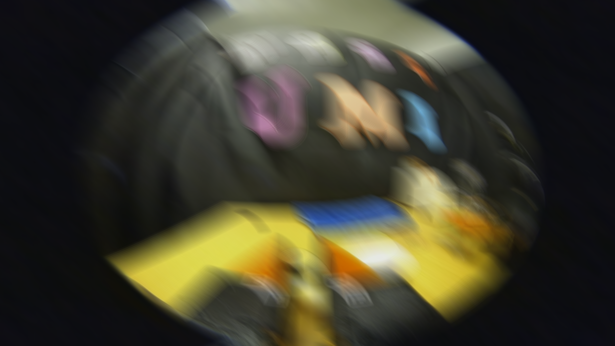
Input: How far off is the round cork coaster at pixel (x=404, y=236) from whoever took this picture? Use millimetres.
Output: ~291 millimeters
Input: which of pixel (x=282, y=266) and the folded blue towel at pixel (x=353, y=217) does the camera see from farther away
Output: the folded blue towel at pixel (x=353, y=217)
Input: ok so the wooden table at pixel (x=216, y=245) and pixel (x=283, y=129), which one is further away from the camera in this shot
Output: pixel (x=283, y=129)
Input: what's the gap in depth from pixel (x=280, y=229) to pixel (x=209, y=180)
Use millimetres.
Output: ~133 millimeters
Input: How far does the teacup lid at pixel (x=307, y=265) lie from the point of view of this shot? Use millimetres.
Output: ~103 millimeters
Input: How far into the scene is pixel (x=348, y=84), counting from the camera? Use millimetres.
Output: ~584 millimeters
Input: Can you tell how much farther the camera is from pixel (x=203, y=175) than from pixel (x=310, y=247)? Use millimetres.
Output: ~226 millimeters
